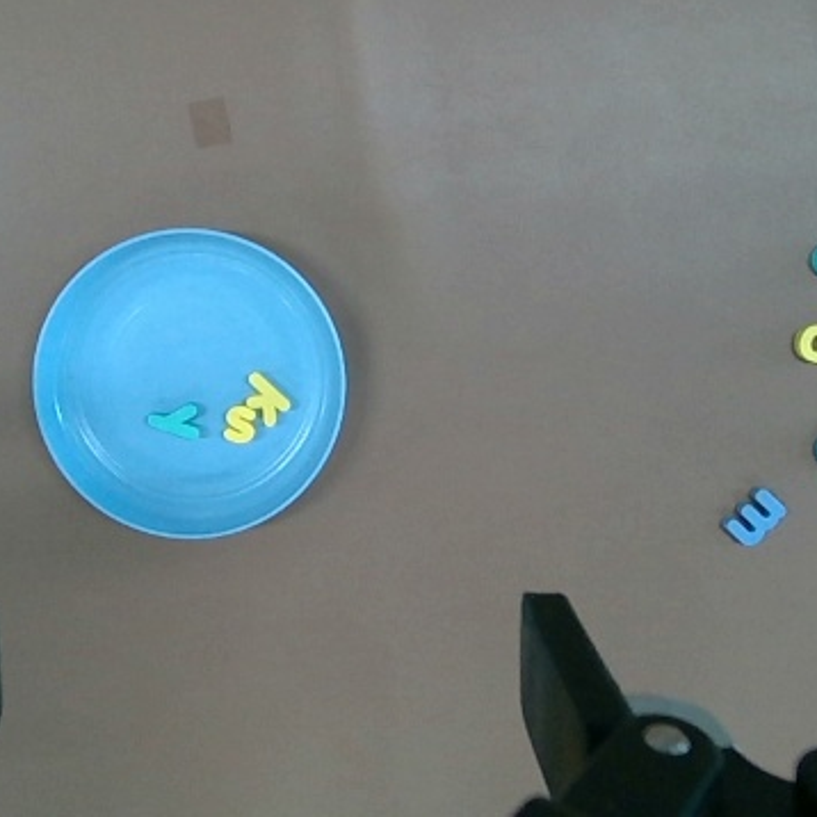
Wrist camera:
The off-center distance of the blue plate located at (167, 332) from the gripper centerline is 89mm left.
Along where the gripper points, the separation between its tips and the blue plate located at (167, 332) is 411mm.
